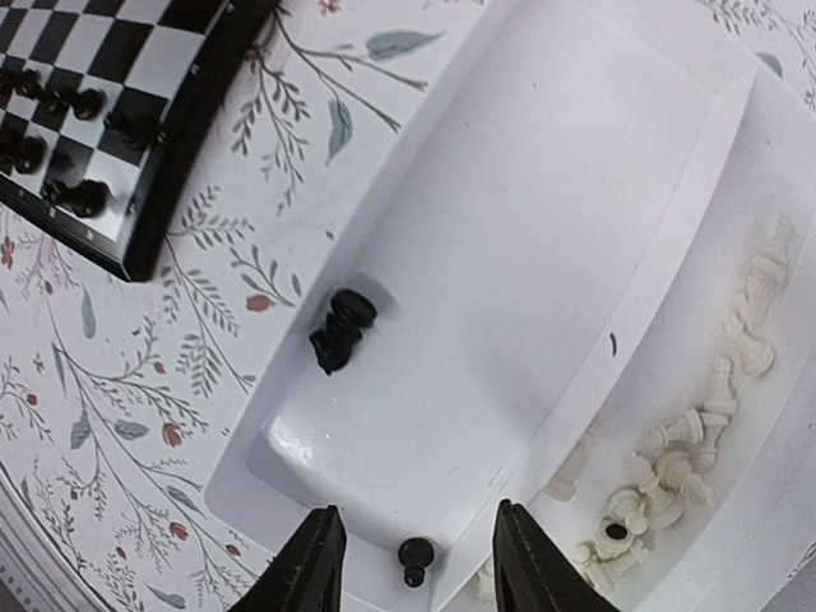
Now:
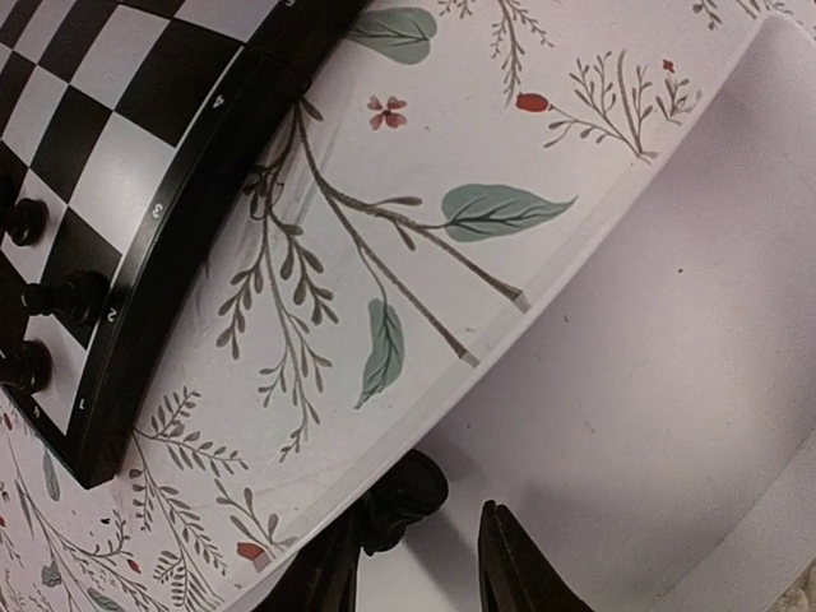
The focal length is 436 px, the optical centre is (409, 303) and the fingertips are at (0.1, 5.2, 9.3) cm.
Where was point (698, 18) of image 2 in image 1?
out of view
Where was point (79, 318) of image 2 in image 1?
[135, 142]
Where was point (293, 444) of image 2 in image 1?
[286, 201]
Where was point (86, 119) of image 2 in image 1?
[132, 34]
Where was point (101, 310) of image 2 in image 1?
[151, 138]
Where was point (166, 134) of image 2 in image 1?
[197, 28]
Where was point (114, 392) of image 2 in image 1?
[158, 193]
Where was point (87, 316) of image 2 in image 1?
[140, 143]
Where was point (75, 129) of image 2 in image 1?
[124, 42]
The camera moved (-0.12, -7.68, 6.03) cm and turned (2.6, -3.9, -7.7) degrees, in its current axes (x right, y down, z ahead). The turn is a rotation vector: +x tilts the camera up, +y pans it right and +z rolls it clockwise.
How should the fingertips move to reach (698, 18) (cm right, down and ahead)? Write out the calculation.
Match in image 1: out of view, so can't triangulate
Depth ≈ 9.3 cm
Right of the camera ≈ 8.8 cm
Down from the camera ≈ -8.7 cm
Offset = (right, down, depth) - fingertips = (8.8, -8.7, 9.3) - (0.1, 5.2, 9.3) = (8.7, -13.9, 0.0) cm
Between the fingers? no
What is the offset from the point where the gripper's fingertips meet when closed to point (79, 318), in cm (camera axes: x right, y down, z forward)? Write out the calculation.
Match in image 1: (135, 142)
Lens distortion: too large to triangulate
Depth ≈ 9.6 cm
Right of the camera ≈ -9.0 cm
Down from the camera ≈ 0.4 cm
Offset = (right, down, depth) - fingertips = (-9.0, 0.4, 9.6) - (0.1, 5.2, 9.3) = (-9.1, -4.8, 0.3) cm
Between the fingers? no
